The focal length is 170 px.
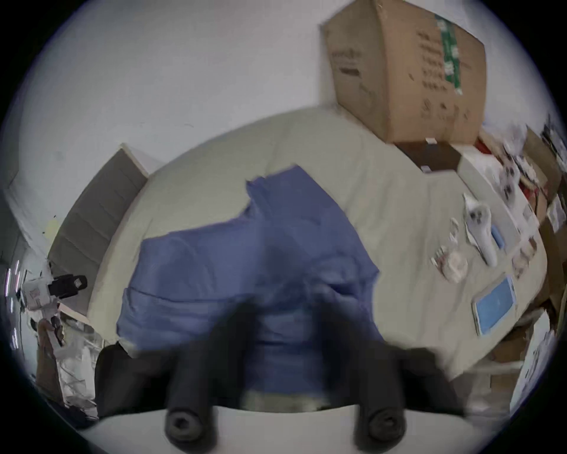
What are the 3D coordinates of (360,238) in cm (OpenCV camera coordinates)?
(13.9, 2.0, 28.5)

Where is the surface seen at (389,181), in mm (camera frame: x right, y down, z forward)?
(255, -110, 345)

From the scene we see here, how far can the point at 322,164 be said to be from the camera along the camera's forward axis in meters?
0.440

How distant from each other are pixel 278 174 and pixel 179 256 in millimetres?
334

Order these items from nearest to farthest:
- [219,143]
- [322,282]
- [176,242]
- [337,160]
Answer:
1. [322,282]
2. [176,242]
3. [337,160]
4. [219,143]

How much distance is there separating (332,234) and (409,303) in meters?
0.173

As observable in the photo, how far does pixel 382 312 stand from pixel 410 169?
1.226 ft

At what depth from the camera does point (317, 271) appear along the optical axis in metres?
0.209

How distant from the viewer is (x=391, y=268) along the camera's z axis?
0.240m

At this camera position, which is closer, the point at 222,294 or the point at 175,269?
the point at 222,294

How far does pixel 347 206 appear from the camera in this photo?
1.102ft

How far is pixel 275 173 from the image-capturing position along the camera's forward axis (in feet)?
1.509

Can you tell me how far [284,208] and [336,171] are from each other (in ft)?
0.661

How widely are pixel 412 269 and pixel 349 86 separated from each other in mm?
774

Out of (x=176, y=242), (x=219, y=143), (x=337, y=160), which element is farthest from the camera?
(x=219, y=143)

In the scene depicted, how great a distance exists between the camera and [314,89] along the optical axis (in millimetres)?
743

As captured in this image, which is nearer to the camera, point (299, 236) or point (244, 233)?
point (299, 236)

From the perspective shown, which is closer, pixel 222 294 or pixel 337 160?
pixel 222 294

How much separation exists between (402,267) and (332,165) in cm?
31.3

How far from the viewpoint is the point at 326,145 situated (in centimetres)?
49.7

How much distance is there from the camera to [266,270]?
9.56 inches

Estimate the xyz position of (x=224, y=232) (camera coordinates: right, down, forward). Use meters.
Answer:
(-0.126, 0.012, 0.342)

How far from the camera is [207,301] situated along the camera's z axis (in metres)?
0.244
